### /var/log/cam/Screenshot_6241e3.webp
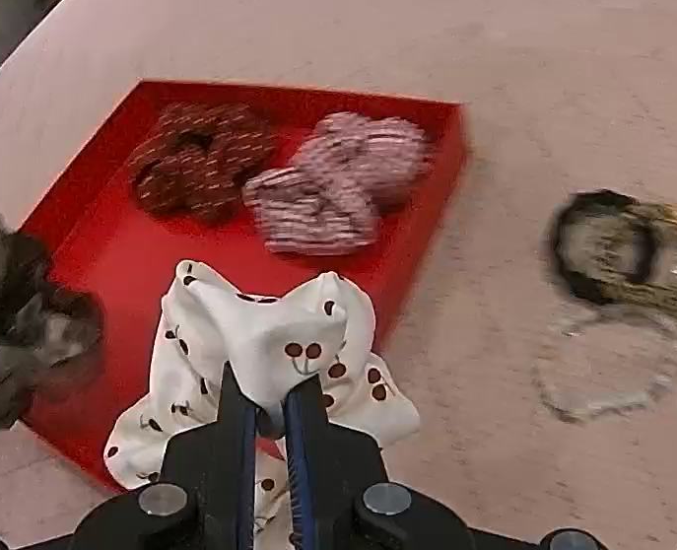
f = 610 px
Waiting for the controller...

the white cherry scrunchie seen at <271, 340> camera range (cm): 11
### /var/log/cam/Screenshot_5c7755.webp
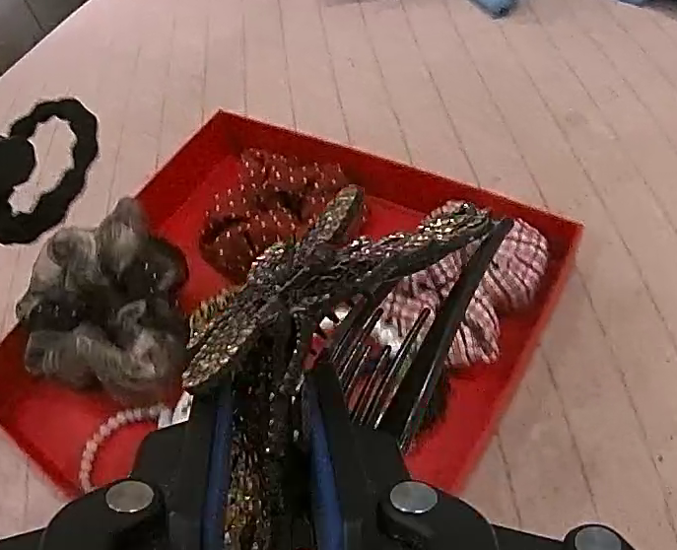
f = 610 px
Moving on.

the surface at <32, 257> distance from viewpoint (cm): 38
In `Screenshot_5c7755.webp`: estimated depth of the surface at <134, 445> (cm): 28
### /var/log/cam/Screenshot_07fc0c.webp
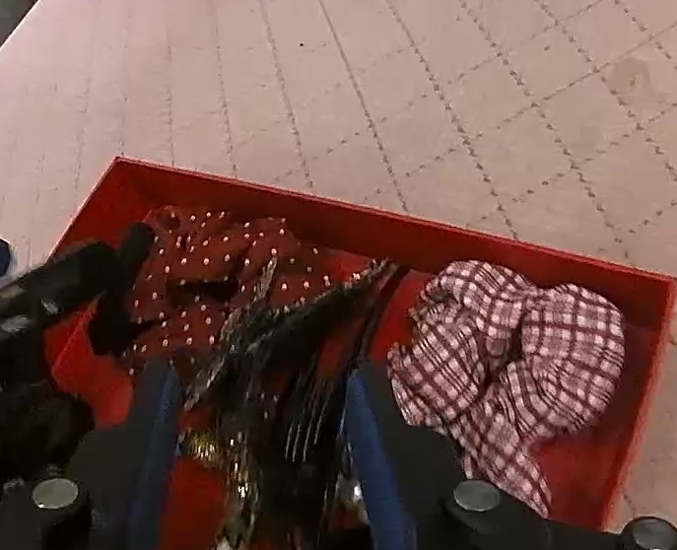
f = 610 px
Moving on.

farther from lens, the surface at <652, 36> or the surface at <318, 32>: surface at <318, 32>
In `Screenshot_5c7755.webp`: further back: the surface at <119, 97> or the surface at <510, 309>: surface at <119, 97>
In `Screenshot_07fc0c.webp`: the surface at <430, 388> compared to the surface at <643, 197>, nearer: surface at <430, 388>
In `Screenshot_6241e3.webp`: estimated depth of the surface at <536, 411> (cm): 24
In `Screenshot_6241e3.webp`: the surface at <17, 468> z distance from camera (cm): 29
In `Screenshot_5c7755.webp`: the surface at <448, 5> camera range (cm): 46
